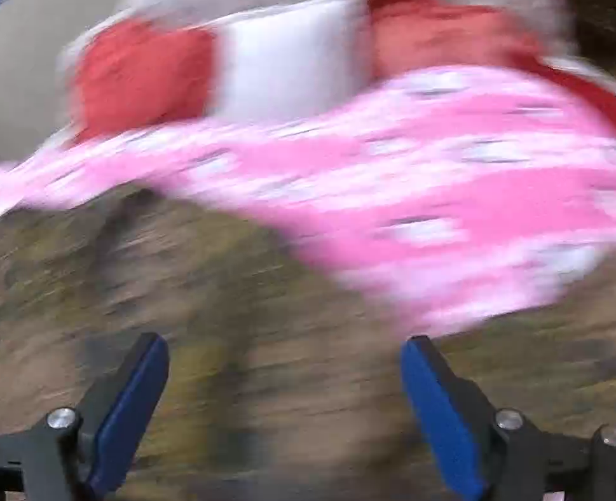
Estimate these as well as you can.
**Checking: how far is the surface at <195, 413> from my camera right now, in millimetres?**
209

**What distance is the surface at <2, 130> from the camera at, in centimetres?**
125.6

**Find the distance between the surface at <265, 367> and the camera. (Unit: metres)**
0.215

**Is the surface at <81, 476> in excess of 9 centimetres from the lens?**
No.

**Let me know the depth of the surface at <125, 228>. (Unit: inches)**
12.0

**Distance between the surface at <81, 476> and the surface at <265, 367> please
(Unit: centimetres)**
16.1

